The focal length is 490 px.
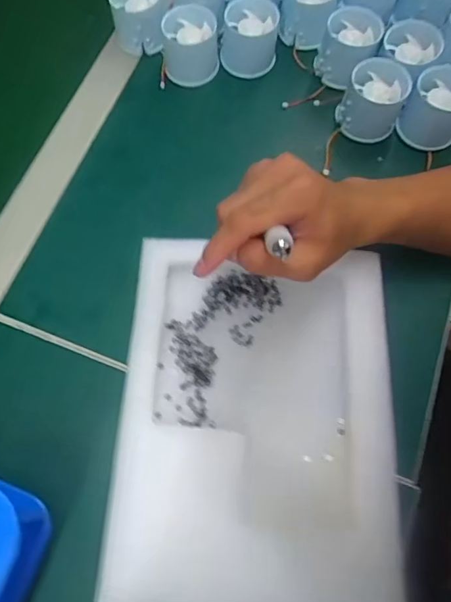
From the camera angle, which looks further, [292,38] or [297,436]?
[292,38]

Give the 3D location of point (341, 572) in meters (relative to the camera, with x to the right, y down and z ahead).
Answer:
(0.070, 0.165, 0.316)

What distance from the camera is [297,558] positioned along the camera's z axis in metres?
0.321

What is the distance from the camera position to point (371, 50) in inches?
16.63

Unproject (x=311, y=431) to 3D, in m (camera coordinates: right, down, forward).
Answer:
(0.060, 0.092, 0.358)

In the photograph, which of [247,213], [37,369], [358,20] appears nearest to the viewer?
[247,213]

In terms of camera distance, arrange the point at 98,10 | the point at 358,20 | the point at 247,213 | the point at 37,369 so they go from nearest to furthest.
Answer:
the point at 247,213 < the point at 37,369 < the point at 358,20 < the point at 98,10

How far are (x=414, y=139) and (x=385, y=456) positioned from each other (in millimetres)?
278

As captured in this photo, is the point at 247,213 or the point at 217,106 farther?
the point at 217,106

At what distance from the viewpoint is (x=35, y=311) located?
1.312 ft

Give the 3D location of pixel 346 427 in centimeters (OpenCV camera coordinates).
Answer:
(8.5, 8.9, 35.8)

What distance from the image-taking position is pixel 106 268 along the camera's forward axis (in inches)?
16.55

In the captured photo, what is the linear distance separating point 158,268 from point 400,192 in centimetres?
18.9

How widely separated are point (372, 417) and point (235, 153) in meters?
0.264

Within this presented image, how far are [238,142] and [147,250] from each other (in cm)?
15.5

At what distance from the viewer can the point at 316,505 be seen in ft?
1.100

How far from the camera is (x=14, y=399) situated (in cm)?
38.2

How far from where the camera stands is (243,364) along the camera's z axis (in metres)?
0.375

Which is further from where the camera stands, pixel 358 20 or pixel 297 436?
pixel 358 20

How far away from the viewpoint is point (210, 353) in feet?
1.233

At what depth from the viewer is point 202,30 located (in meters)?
0.443

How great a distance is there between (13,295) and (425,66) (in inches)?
15.77

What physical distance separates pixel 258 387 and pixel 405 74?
0.980 feet
